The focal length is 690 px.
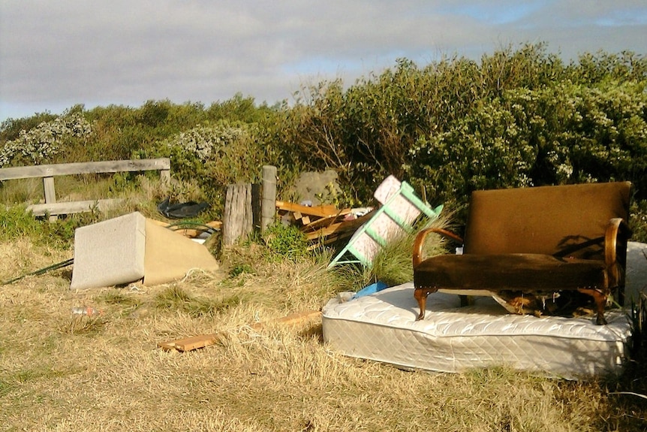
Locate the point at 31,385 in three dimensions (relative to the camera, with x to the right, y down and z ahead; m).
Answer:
(-2.10, 1.22, 4.96)

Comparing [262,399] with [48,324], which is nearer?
[262,399]

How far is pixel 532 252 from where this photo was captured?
5297 millimetres

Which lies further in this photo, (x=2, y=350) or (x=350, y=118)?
(x=350, y=118)

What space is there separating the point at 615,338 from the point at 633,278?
5.27ft

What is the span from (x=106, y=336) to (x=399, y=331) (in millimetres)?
2784

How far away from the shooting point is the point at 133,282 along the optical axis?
789 cm

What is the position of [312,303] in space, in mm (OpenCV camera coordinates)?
(-109, 868, 6879)

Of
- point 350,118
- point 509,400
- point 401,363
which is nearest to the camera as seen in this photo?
point 509,400

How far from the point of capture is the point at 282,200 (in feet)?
33.3

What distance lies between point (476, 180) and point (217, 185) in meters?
4.83

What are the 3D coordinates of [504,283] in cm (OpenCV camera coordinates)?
(121, 45, 463)

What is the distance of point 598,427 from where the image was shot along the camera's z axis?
3793 mm

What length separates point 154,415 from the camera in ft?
14.2

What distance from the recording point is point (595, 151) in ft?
22.8

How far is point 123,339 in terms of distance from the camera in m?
6.01

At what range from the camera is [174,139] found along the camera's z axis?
14.7 m

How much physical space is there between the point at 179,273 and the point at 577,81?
5327 mm

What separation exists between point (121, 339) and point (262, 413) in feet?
7.38

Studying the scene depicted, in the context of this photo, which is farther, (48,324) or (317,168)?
(317,168)

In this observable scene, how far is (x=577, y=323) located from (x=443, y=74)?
222 inches

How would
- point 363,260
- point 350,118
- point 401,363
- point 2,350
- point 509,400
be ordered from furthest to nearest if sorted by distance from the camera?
point 350,118 > point 363,260 > point 2,350 > point 401,363 > point 509,400

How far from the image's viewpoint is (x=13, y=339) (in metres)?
6.12
